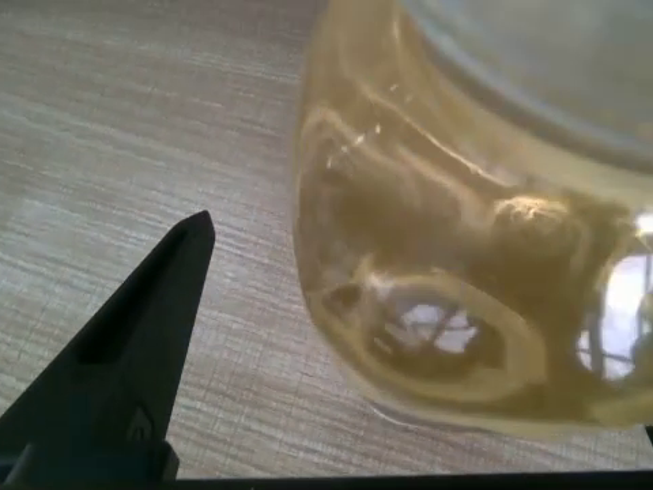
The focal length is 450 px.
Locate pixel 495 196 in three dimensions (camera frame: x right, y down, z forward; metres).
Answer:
(0.071, -0.020, 0.183)

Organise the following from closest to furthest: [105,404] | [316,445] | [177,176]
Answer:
[105,404] → [316,445] → [177,176]

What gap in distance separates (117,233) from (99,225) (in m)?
0.010

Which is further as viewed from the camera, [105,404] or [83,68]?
[83,68]

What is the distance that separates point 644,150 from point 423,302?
0.123 metres

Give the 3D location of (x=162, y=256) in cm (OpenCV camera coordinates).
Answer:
(-3.6, 0.2, 9.8)

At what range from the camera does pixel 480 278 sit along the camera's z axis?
0.550ft

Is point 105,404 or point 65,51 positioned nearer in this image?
point 105,404

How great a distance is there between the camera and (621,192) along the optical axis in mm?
180

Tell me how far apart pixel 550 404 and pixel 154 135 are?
207 millimetres

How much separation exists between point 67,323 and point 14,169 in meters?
0.088

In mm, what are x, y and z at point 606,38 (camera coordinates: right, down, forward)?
(135, -100, 205)

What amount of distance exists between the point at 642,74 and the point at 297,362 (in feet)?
0.672

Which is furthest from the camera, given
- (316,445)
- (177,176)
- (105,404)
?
(177,176)

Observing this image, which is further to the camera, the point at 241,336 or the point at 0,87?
the point at 0,87

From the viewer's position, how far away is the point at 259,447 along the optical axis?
163 millimetres

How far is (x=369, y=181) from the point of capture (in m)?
0.189

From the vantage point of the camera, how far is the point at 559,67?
8.00 inches

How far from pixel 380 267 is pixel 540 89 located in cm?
11.6

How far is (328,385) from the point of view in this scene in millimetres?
168

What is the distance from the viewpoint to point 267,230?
0.635 ft

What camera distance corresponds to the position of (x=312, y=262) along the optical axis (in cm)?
18.5

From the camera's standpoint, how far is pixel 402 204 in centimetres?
18.3
